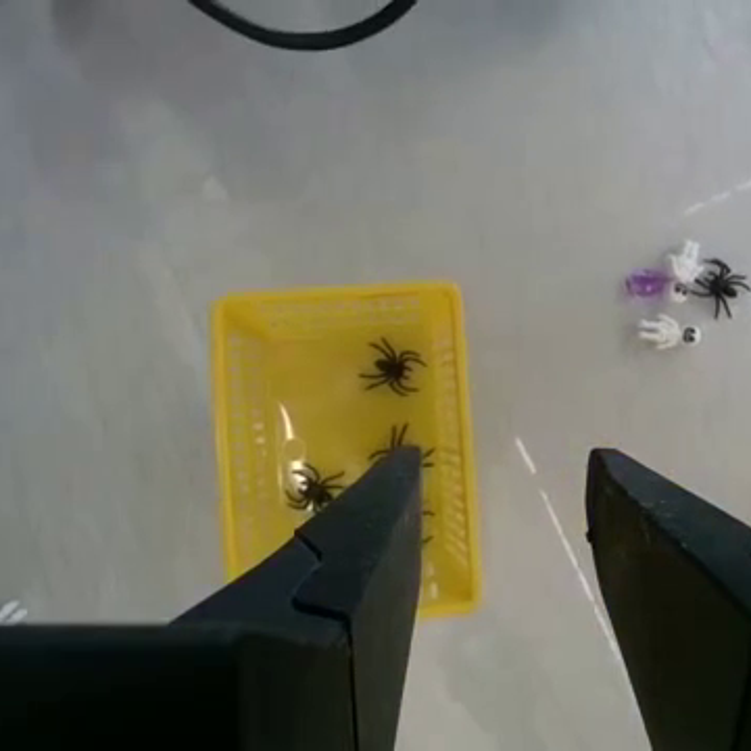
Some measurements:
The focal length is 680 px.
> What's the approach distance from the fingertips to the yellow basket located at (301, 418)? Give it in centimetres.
I'd say 22.8 centimetres.
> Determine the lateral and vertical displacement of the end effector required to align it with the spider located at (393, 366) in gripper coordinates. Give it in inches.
To line the gripper up with the spider located at (393, 366) in its own frame, it should move 1.7 inches to the left and 2.6 inches down.
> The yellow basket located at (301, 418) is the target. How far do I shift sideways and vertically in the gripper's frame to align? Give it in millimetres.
Move 92 millimetres to the left and 91 millimetres down.
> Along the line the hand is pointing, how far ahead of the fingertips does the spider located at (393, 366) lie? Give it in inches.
Roughly 9.5 inches.
